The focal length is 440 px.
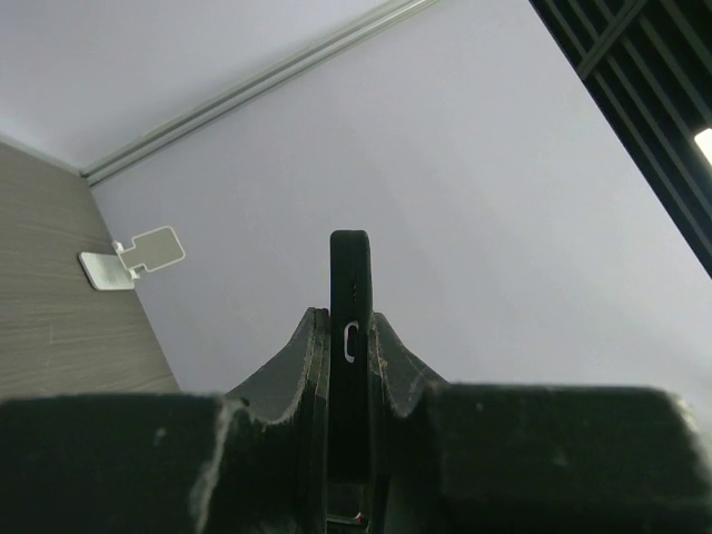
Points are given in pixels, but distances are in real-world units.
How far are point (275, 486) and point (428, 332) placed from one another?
748mm

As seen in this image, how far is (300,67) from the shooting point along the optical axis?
0.85 m

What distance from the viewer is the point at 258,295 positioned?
2.675 feet

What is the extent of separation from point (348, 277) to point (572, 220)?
2.543 feet

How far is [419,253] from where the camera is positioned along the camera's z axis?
801mm

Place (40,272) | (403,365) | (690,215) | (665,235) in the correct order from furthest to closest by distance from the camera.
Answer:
(690,215), (665,235), (40,272), (403,365)

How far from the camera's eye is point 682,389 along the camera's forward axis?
74.1 cm

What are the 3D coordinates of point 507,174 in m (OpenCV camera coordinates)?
(0.279, -0.176, 0.805)

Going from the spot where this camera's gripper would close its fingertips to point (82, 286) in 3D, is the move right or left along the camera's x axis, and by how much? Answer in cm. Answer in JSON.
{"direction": "left", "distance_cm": 40.6}

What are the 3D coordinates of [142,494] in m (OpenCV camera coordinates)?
(-0.015, 0.015, 0.030)

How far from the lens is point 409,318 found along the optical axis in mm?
790

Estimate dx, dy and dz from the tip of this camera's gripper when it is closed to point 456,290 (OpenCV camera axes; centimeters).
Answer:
(18.3, 2.1, 64.0)

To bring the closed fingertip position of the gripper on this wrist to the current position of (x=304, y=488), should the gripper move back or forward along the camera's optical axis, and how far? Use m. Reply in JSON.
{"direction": "back", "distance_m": 0.084}

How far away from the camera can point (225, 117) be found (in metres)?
0.86

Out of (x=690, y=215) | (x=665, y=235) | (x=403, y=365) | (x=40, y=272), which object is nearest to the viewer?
(x=403, y=365)

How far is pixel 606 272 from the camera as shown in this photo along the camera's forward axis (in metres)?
0.77

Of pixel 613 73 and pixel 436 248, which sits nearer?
pixel 436 248

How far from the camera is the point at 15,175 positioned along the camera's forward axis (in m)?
0.63

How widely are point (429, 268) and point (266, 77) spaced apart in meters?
0.48

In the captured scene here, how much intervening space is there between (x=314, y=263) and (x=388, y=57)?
429mm

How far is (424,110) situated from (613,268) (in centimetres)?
45.0

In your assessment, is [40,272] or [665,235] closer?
[40,272]

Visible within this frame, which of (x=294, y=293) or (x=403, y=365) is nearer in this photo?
(x=403, y=365)

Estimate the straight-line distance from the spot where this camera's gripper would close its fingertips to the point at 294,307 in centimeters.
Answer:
67.0

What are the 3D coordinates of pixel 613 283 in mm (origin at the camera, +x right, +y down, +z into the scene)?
(455, 25, 769)

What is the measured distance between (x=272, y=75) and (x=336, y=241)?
81.8cm

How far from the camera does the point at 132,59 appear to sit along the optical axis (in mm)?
670
